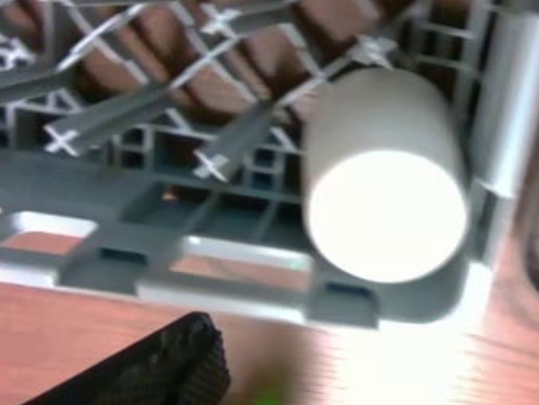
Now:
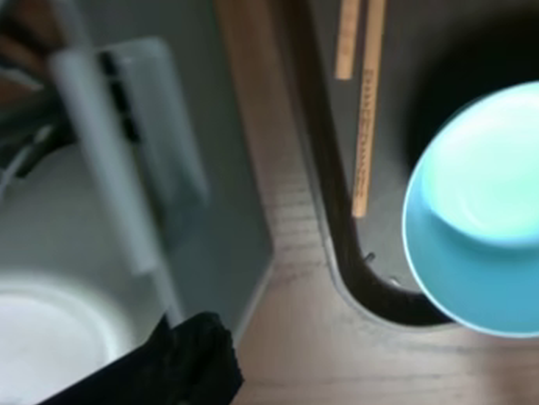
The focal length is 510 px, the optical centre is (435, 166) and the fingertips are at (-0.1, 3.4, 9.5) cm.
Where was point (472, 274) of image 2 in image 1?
out of view
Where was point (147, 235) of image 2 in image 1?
[515, 165]
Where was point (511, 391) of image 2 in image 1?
out of view
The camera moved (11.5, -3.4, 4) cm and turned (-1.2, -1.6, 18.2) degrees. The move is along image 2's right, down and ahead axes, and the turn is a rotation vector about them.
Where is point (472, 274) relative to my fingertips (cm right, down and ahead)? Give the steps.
In image 1: out of view, so can't triangulate
Depth by eye ≈ 25.5 cm
Right of the camera = (x - centre x) · depth / focal length = (472 - 435) · 25.5 / 510 = 1.9 cm
Down from the camera = (y - centre y) · depth / focal length = (274 - 166) · 25.5 / 510 = 5.4 cm
From the fingertips = (right, down, depth) - fingertips = (1.9, 5.4, 25.5) - (-0.1, 3.4, 9.5) = (2.0, 2.0, 16.0) cm
Between the fingers? no
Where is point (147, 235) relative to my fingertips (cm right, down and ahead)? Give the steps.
In image 1: (515, 165)
Lens distortion: small
Corrected for the turn = (515, 165) rotated by (1.2, 1.6, -18.2) degrees = (523, 127)
Parallax in x = 523 - 147 = 376 px
Pixels from centre = 523 - 435 = 88 px
Depth = (focal length · move right - pixels from centre · move ahead) / parallax = (510 · 11.5 - 88 · 4) / 376 = (5865 - 352) / 376 = 5513 / 376 = 14.7 cm
Right of the camera = (x - centre x) · depth / focal length = (147 - 435) · 14.7 / 510 = -8.3 cm
Down from the camera = (y - centre y) · depth / focal length = (235 - 166) · 14.7 / 510 = 2.0 cm
From the fingertips = (right, down, depth) - fingertips = (-8.3, 2.0, 14.7) - (-0.1, 3.4, 9.5) = (-8.2, -1.4, 5.2) cm
Between the fingers? no
